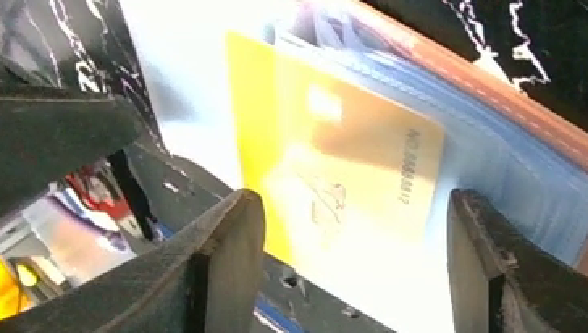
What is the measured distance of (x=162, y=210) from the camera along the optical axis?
370 mm

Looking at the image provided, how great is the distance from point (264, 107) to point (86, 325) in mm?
93

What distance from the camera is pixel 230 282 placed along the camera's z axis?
4.58 inches

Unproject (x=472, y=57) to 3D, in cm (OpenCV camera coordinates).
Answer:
(3.4, -2.1, 12.9)

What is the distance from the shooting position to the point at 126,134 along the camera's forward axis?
208 millimetres

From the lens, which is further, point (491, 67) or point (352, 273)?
point (352, 273)

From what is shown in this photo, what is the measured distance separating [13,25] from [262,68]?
0.232 metres

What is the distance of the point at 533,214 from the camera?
0.426 feet

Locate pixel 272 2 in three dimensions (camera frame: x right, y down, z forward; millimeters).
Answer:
(-4, -36, 151)

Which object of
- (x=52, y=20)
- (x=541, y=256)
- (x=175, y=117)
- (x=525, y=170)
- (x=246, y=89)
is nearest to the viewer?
(x=541, y=256)

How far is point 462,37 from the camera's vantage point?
5.04 inches

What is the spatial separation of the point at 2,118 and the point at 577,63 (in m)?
0.150

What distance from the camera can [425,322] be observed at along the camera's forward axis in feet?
0.615

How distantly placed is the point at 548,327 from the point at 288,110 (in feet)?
0.328

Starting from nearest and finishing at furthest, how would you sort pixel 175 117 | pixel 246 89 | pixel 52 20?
1. pixel 246 89
2. pixel 175 117
3. pixel 52 20

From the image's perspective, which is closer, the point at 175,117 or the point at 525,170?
the point at 525,170

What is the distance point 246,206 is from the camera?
13.4cm

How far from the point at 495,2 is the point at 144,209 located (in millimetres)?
294

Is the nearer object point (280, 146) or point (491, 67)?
point (491, 67)

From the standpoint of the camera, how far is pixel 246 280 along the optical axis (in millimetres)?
130

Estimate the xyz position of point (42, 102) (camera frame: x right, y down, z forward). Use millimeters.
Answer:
(-66, -17, 195)

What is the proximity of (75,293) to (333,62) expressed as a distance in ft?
0.236

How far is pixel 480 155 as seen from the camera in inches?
5.22
